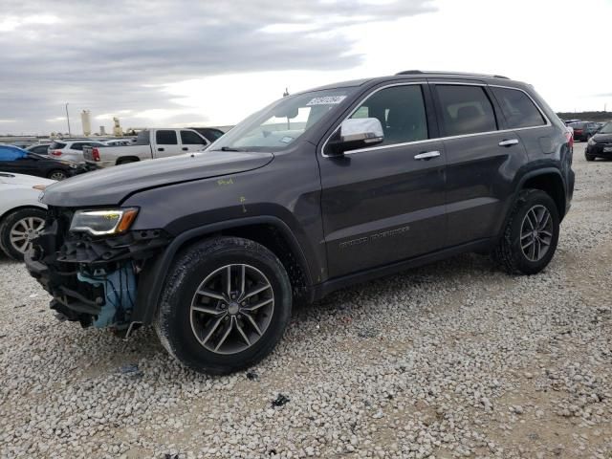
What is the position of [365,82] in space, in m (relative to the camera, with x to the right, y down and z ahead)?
(0.46, -1.13, 3.82)

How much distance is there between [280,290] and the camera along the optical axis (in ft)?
10.6

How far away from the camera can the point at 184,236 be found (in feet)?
9.40

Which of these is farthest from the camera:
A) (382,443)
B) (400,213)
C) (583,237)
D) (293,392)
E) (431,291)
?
(583,237)

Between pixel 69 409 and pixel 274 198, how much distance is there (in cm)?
172

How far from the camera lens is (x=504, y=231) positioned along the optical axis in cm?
461

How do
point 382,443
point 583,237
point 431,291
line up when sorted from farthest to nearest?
point 583,237 > point 431,291 > point 382,443

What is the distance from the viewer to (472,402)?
9.09ft

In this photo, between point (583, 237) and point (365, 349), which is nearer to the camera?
point (365, 349)

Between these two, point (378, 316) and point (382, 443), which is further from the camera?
point (378, 316)

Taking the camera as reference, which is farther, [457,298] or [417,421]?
[457,298]

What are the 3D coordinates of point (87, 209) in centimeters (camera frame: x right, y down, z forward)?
(-126, -11, 286)

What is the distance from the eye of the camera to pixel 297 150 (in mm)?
3371

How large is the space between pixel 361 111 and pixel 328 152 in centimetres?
53

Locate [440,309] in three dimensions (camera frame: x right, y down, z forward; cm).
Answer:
(111, 66, 411)

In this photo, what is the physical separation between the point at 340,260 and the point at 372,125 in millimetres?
953

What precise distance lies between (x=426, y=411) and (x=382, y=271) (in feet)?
4.12

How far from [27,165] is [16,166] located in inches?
10.9

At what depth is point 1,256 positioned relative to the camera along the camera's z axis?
6.63 metres

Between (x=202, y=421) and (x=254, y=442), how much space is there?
0.36 meters

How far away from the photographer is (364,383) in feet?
9.86

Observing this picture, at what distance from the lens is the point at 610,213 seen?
777 cm

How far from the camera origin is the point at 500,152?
4.37 m
